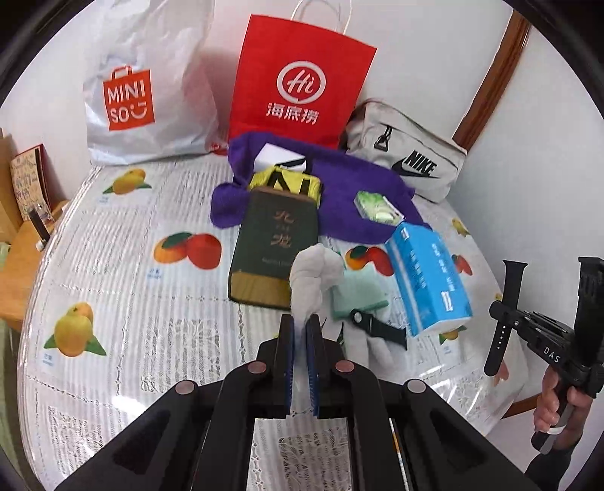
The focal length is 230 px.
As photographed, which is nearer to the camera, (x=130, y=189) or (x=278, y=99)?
(x=130, y=189)

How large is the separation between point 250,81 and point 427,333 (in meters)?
0.480

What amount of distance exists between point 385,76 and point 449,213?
0.411 meters

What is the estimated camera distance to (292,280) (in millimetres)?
136

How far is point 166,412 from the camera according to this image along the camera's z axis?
5.4cm

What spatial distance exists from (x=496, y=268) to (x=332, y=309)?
2.187ft

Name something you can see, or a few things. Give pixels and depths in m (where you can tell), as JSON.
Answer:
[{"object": "Miniso bag", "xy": [139, 98], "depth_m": 0.201}, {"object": "crumpled white glove", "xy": [315, 279]}]

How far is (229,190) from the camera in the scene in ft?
0.847

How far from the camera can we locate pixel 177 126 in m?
0.277

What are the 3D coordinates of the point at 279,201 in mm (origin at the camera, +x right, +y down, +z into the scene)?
(-21, -66, 246)

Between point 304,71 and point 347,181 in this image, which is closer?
point 304,71

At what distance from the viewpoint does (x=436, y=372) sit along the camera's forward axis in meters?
0.242

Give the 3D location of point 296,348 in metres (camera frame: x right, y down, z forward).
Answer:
(-0.001, 0.043, 0.111)

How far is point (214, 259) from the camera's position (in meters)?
0.254

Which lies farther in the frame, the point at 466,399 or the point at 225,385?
the point at 466,399

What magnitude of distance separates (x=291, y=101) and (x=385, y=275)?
0.340 m

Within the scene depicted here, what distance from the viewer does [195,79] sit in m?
0.237

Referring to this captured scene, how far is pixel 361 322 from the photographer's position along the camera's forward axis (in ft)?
0.779
